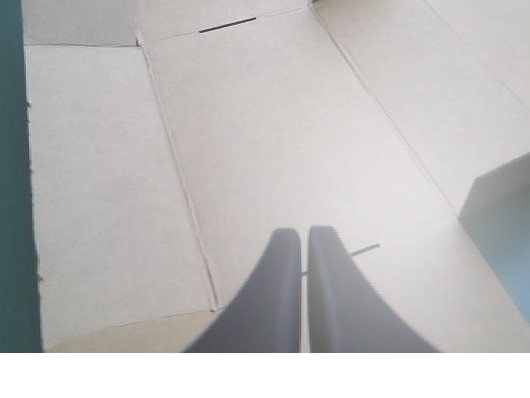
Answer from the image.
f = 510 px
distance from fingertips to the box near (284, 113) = 321 millimetres.
